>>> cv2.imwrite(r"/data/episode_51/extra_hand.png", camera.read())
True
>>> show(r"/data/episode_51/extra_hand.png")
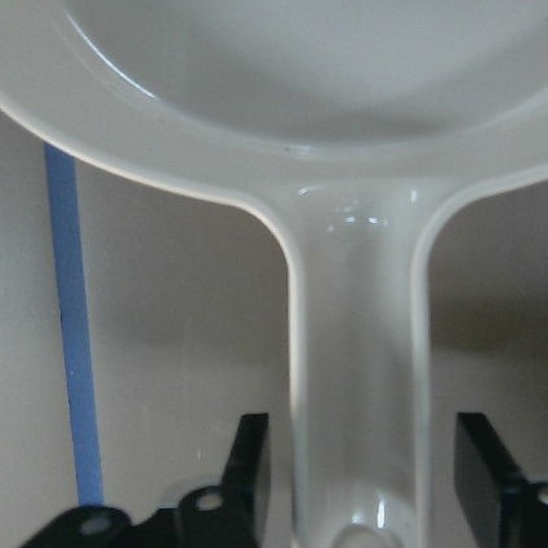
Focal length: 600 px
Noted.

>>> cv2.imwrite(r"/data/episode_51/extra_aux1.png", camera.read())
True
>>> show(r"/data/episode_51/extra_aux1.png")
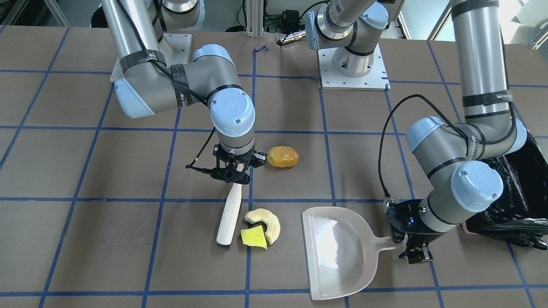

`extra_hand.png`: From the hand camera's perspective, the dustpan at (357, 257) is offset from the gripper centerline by 2 inches up.
